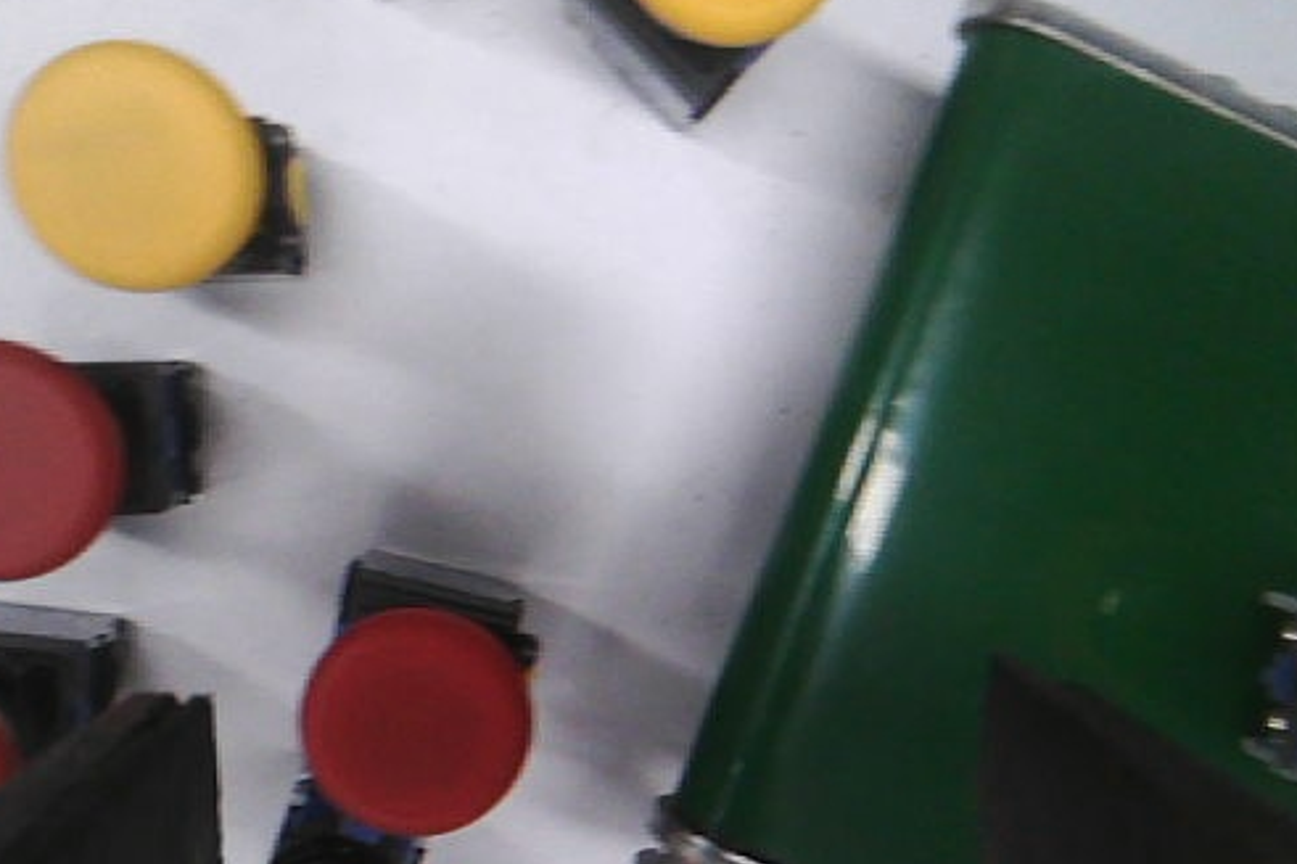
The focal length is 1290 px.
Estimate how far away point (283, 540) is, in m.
0.282
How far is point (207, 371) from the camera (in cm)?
27.8
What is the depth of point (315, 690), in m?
0.212
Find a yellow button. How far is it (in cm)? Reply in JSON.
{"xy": [136, 154], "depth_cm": 20.0}
